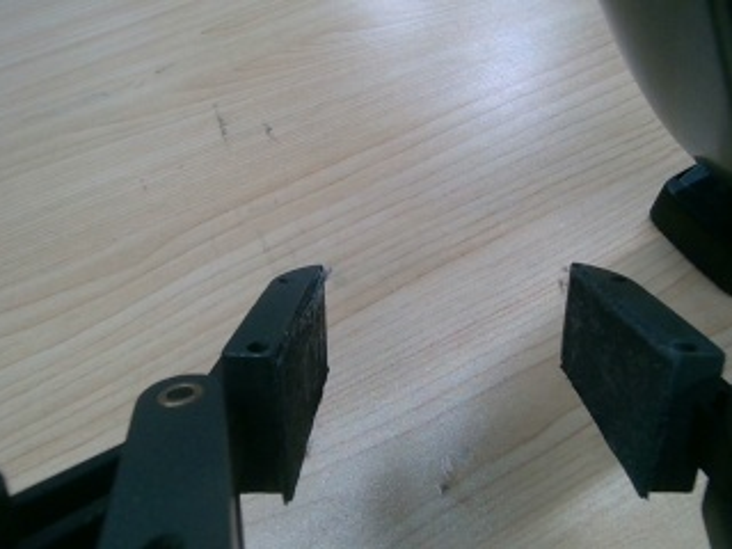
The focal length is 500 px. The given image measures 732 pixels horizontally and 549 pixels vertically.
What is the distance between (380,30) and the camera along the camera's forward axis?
0.280m

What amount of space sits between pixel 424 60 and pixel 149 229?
0.520 feet

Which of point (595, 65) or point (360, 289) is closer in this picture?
point (360, 289)

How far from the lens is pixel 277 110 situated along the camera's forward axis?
0.252 metres

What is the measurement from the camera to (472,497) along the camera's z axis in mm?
135

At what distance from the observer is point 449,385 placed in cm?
15.5

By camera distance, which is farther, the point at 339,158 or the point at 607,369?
the point at 339,158

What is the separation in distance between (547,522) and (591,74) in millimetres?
198

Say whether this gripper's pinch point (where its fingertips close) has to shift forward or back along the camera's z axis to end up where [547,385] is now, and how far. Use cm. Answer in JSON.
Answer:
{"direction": "forward", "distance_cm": 3.6}

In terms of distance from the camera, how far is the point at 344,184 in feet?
0.702

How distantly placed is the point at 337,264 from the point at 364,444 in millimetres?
69

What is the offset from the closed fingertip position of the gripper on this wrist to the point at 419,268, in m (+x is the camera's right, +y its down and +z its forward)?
(0.004, -0.009, 0.069)

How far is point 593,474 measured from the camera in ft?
0.435

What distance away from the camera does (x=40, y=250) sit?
0.730ft

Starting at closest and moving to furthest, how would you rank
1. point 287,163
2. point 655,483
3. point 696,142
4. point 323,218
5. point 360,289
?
point 655,483 < point 696,142 < point 360,289 < point 323,218 < point 287,163

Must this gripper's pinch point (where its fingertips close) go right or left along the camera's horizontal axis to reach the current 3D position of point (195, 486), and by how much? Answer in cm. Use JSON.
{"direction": "left", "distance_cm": 3.5}

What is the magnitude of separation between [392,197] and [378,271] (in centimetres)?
3.7

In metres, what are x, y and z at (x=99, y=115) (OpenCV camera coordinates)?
(-0.144, -0.086, 0.276)

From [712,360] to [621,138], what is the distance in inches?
6.44

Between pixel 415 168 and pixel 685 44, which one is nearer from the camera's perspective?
pixel 685 44

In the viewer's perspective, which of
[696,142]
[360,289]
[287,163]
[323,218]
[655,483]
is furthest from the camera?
[287,163]

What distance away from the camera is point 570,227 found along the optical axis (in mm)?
180

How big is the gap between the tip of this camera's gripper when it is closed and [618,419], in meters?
0.044

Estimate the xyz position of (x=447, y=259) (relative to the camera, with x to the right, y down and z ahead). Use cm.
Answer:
(3.0, -0.6, 18.2)

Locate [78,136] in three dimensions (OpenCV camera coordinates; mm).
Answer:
(-150, -73, 269)

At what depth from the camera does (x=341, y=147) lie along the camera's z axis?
0.228 metres

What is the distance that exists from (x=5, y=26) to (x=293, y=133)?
271mm
